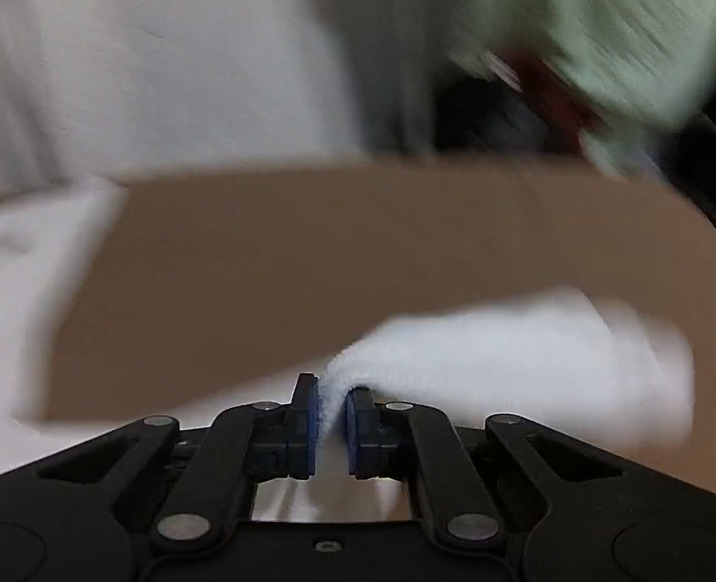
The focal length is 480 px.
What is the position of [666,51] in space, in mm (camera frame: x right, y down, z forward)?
(532, -393, 625)

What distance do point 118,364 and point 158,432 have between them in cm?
22.2

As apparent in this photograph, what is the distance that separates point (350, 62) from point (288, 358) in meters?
0.693

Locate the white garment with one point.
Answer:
(519,365)

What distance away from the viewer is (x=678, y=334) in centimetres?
27.6

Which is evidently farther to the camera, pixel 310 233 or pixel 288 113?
pixel 288 113

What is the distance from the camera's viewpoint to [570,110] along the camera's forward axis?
0.791 m

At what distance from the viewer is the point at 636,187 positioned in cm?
43.0

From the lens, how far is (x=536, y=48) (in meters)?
0.758

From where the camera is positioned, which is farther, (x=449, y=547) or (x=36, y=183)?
(x=36, y=183)

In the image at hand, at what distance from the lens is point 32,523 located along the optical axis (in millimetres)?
49

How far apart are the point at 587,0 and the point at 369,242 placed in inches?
25.57

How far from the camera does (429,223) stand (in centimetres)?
38.8

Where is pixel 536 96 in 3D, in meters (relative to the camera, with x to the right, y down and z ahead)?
(0.335, -0.354, 0.806)

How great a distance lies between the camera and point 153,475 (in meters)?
0.074

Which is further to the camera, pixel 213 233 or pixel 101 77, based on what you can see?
pixel 101 77

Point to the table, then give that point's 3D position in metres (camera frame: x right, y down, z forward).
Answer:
(367,246), at (0.007, -0.033, 0.365)

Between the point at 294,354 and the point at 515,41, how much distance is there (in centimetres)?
76.2

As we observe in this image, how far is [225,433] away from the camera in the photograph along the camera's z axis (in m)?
0.087
